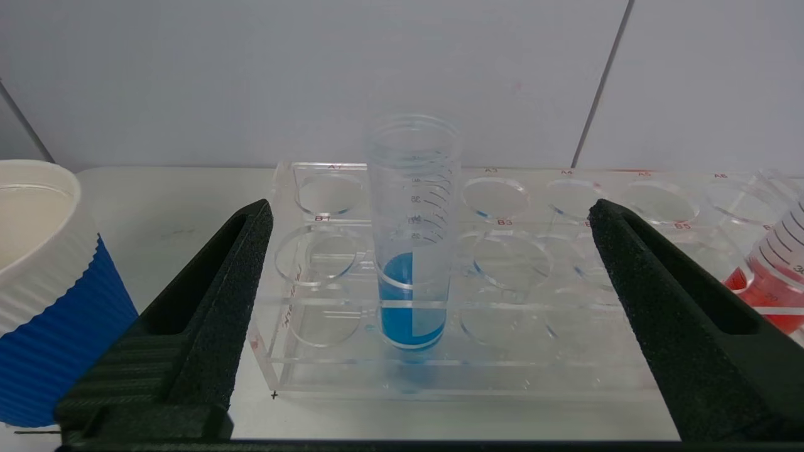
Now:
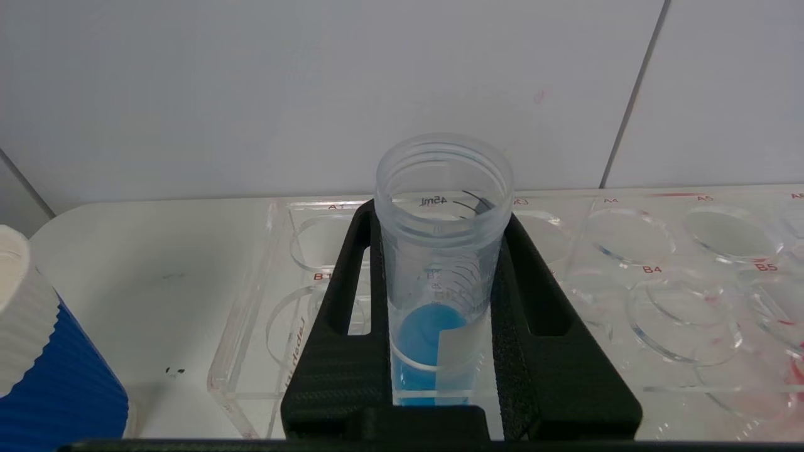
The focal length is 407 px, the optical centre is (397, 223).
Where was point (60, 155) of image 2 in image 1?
[75, 114]
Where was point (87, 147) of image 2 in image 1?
[102, 108]
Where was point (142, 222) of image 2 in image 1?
[151, 179]
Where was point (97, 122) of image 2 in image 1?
[113, 85]
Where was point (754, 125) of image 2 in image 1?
[684, 112]
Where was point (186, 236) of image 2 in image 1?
[192, 193]
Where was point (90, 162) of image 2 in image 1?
[103, 122]
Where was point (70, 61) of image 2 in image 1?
[94, 27]
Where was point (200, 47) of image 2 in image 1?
[215, 20]
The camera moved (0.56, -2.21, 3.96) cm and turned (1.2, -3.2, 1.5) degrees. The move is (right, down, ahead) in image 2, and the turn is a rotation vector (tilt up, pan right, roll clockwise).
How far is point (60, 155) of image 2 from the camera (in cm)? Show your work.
Match in image 1: (75, 114)
Lens distortion: small
Corrected for the turn = (75, 114) rotated by (-1.2, 3.2, -1.5) degrees = (109, 135)
Disparity in x = 109 - 60 = 49 px
Pixels from centre = 109 - 397 = -288 px
Depth = (focal length * move right - pixels from centre * move ahead) / disparity = (407 * 0.56 - (-288) * 3.96) / 49 = (227.92 - (-1140.48)) / 49 = 1368.4 / 49 = 27.9 cm
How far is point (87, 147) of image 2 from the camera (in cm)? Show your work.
Match in image 1: (102, 108)
Lens distortion: small
Corrected for the turn = (102, 108) rotated by (-1.2, 3.2, -1.5) degrees = (134, 128)
Disparity in x = 134 - 87 = 47 px
Pixels from centre = 134 - 397 = -263 px
Depth = (focal length * move right - pixels from centre * move ahead) / disparity = (407 * 0.56 - (-263) * 3.96) / 47 = (227.92 - (-1041.48)) / 47 = 1269.4 / 47 = 27.0 cm
